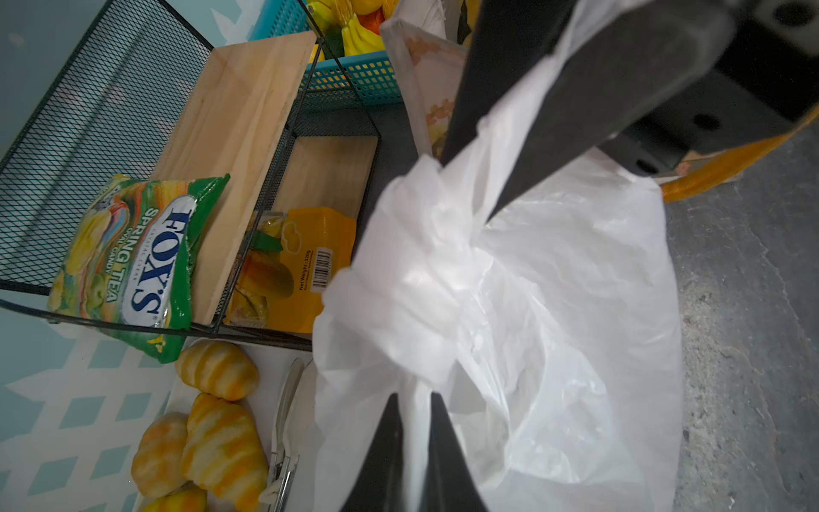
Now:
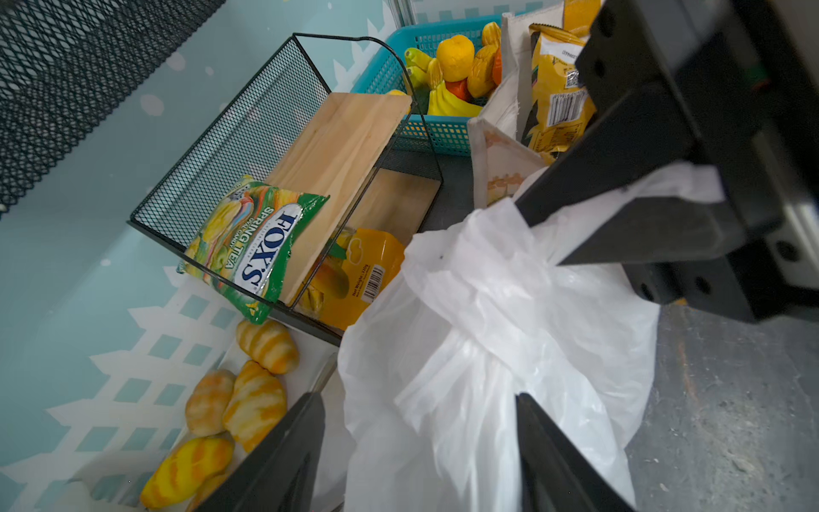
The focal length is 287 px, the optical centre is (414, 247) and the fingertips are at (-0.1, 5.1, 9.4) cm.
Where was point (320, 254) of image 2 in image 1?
[239, 251]
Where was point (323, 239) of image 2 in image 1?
[238, 232]
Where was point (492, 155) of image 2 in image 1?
[423, 75]
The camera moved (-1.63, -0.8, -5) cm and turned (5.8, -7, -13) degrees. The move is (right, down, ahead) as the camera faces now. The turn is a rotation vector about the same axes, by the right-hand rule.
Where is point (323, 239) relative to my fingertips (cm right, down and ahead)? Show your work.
Match in image 1: (238, 232)
Lens distortion: small
Without the rotation = (238, 232) rotated by (-5.8, 7, 13) degrees = (288, 228)
Shift in x = 288 - 323 = -35 px
Pixels from centre = 288 - 414 = -126 px
Depth = (focal length * move right - pixels from centre * move ahead) / shift = (287 * (-1.63) - (-126) * (-5)) / (-35) = (-467.81 - 630) / (-35) = -1097.81 / (-35) = 31.4 cm
Right of the camera = (x - centre x) * depth / focal length = (323 - 414) * 31.4 / 287 = -10.0 cm
Down from the camera = (y - centre y) * depth / focal length = (239 - 247) * 31.4 / 287 = -0.9 cm
Offset = (right, down, depth) - fingertips = (-10.0, -0.9, 31.4) - (-0.1, 5.1, 9.4) = (-9.9, -6.0, 22.0) cm
If I closed now, would that point be between the fingertips? no
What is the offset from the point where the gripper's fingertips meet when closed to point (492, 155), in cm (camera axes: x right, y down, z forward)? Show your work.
Match in image 1: (423, 75)
Lens distortion: small, but non-square pixels can throw off triangulation
Depth ≈ 25.7 cm
Right of the camera ≈ 7.0 cm
Down from the camera ≈ -7.7 cm
Offset = (right, down, depth) - fingertips = (7.0, -7.7, 25.7) - (-0.1, 5.1, 9.4) = (7.1, -12.8, 16.3) cm
If I closed now, would that point be between the fingertips? no
